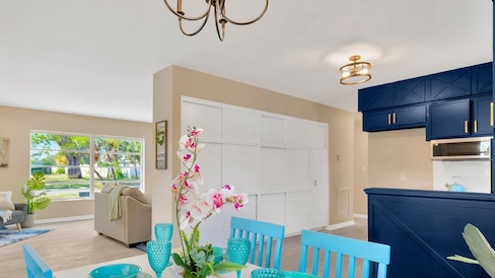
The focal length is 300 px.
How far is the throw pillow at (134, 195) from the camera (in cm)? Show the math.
Opposite edges: (122, 191), (149, 201)
Real size ≈ 46.7 cm
Apparent size = √((149 − 122)² + (201 − 191)²) = 29 px
Depth = focal length × real size / apparent size = 300 × 46.7 / 29 = 483.1 cm
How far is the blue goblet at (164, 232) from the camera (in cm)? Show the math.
Opposite edges: (153, 232), (173, 232)
Real size ≈ 9.2 cm
Apparent size = 173 − 153 = 20 px
Depth = focal length × real size / apparent size = 300 × 9.2 / 20 = 138.0 cm
